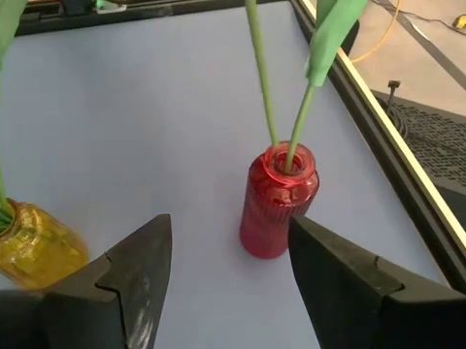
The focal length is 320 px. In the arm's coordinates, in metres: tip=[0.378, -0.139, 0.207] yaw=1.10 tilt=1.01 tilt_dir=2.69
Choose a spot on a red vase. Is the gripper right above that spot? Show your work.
Red vase: pixel (276, 205)
Where the gripper would land: (219, 341)
Gap right in the image ≈ 0.040 m
Gap up in the image ≈ 0.069 m
Image right, in the arm's axes = (cos(yaw), sin(yaw)) = (cos(1.10), sin(1.10)) = (0.454, 0.891)
Image up, in the arm's axes = (-sin(yaw), cos(yaw)) = (-0.891, 0.454)
Move = gap right * image right + gap up * image up = 0.040 * (0.454, 0.891) + 0.069 * (-0.891, 0.454) = (-0.043, 0.067) m
Target = tip + move = (0.378, -0.139) + (-0.043, 0.067) = (0.335, -0.072) m
Distance to move = sqrt((-0.043)^2 + 0.067^2) = 0.080 m
Lined up (within 0.02 m)? 0.080 >= 0.02, so no
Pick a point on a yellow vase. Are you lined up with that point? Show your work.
Yellow vase: pixel (34, 246)
Where the gripper would land: (219, 341)
Gap right in the image ≈ -0.138 m
Gap up in the image ≈ 0.046 m
Image right, in the arm's axes = (cos(yaw), sin(yaw)) = (cos(1.10), sin(1.10)) = (0.454, 0.891)
Image up, in the arm's axes = (-sin(yaw), cos(yaw)) = (-0.891, 0.454)
Move = gap right * image right + gap up * image up = -0.138 * (0.454, 0.891) + 0.046 * (-0.891, 0.454) = (-0.104, -0.102) m
Target = tip + move = (0.378, -0.139) + (-0.104, -0.102) = (0.274, -0.241) m
Distance to move = sqrt((-0.104)^2 + (-0.102)^2) = 0.146 m
Lined up (within 0.02 m)? 0.146 >= 0.02, so no
